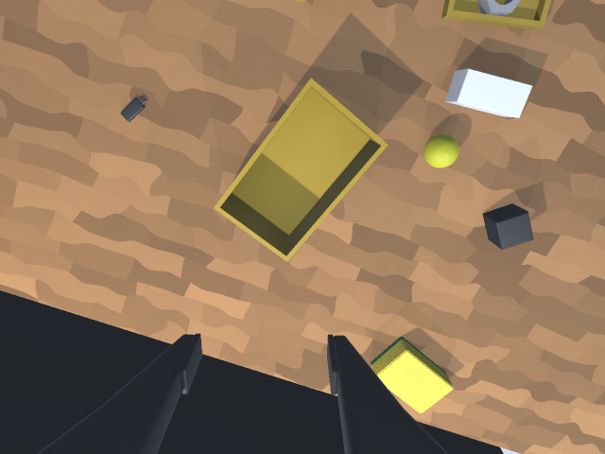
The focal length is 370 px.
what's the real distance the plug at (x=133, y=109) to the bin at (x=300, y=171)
Around 0.214 m
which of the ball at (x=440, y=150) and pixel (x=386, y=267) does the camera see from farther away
Pixel (x=386, y=267)
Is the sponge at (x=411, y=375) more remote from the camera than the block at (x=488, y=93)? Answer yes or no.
Yes
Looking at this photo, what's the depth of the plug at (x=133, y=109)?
Around 0.440 m
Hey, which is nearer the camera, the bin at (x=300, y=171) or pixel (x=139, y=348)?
The bin at (x=300, y=171)
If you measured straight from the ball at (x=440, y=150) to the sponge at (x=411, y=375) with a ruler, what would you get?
Around 0.321 m
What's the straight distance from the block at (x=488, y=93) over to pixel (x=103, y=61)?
Around 0.439 m
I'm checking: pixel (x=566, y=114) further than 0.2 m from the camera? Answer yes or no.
Yes
